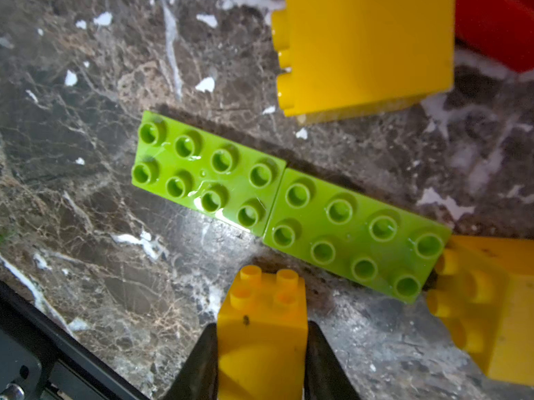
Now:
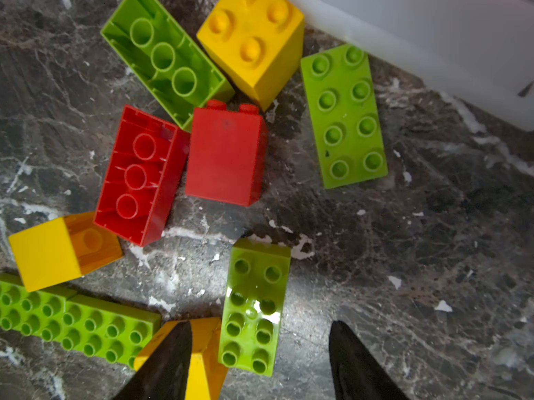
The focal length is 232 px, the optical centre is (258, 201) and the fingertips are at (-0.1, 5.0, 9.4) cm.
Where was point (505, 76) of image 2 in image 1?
out of view
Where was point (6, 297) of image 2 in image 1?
[184, 143]
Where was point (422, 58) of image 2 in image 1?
out of view
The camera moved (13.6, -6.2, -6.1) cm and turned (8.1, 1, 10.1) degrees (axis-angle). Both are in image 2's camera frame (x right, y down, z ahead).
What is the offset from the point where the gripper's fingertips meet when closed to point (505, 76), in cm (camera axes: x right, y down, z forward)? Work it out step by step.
Match in image 1: out of view, so can't triangulate
Depth by eye ~ 8.2 cm
Right of the camera ~ 8.8 cm
Down from the camera ~ -4.2 cm
From the fingertips = (right, down, depth) - fingertips = (8.8, -4.2, 8.2) - (-0.1, 5.0, 9.4) = (8.9, -9.2, -1.2) cm
Between the fingers? no
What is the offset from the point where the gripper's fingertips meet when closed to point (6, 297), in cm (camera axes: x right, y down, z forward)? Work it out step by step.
Match in image 1: (184, 143)
Lens distortion: small
Without the rotation = (184, 143) rotated by (-8.1, -1, -10.1) degrees = (175, 190)
Shift in x = 175 - 6 = 169 px
Pixels from centre = 175 - 258 = -83 px
Depth = (focal length * move right - pixels from centre * move ahead) / shift = (232 * 13.6 - (-83) * (-6.1)) / 169 = (3155.2 - 506.3) / 169 = 2648.9 / 169 = 15.7 cm
Right of the camera ~ -17.2 cm
Down from the camera ~ 6.0 cm
From the fingertips = (right, down, depth) - fingertips = (-17.2, 6.0, 15.7) - (-0.1, 5.0, 9.4) = (-17.1, 1.0, 6.3) cm
Between the fingers? no
